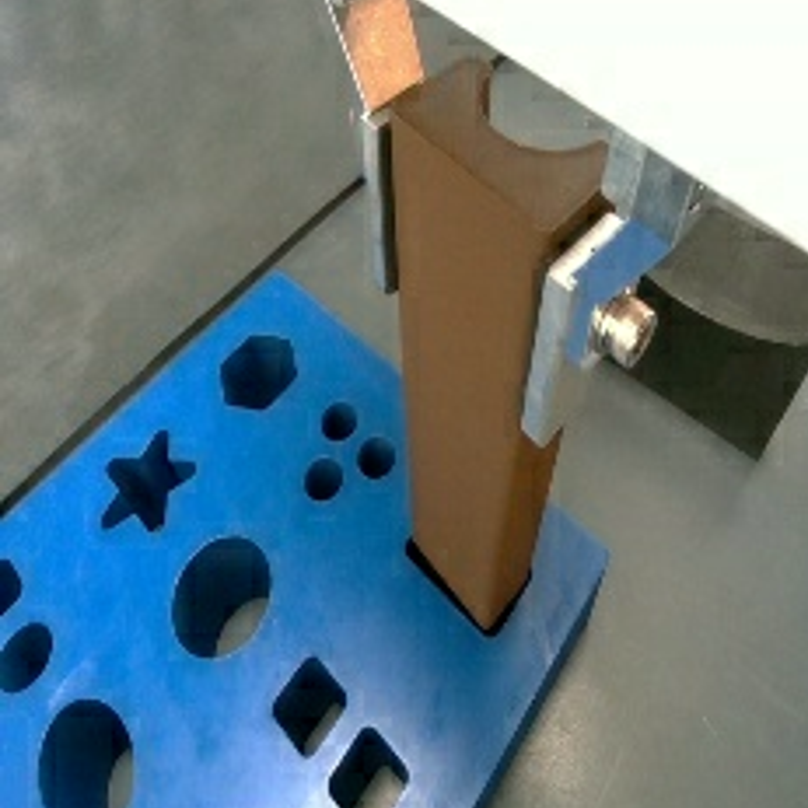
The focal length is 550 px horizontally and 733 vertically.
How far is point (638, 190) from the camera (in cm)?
9.7
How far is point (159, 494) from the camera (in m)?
0.291
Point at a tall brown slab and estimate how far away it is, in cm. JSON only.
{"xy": [484, 218], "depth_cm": 11.7}
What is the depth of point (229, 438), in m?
0.274
